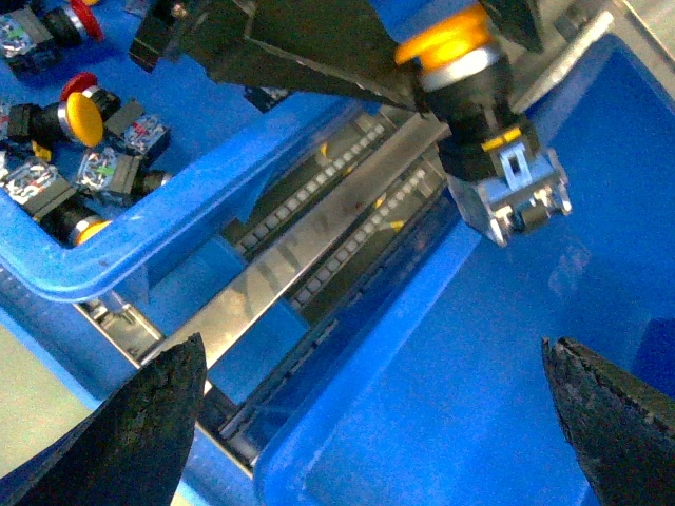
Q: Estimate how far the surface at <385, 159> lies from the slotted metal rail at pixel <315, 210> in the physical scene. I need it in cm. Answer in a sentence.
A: I'd say 10.4cm.
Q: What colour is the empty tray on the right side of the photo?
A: The empty tray is blue.
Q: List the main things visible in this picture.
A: Blue trays, slotted metal rails, small black-and-grey parts with coloured caps, a black gripper holding a part
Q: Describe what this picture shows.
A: A black gripper holds a small part with an orange top above blue trays and slotted metal rails, with more small parts lying in the tray at the upper left.
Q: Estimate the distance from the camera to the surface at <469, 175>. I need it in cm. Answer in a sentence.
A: That's 16.8cm.
